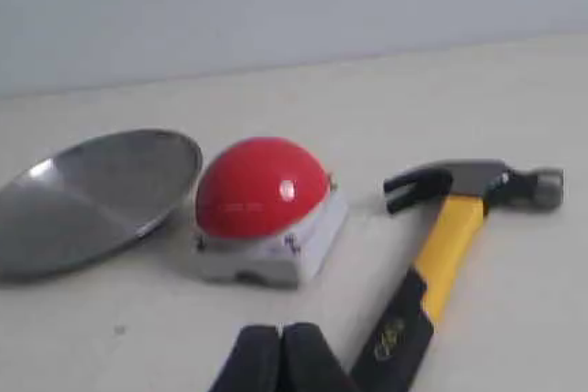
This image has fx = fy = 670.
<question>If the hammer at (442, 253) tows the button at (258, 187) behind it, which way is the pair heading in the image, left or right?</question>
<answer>right</answer>
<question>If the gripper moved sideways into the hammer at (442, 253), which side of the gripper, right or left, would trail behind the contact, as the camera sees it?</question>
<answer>left</answer>
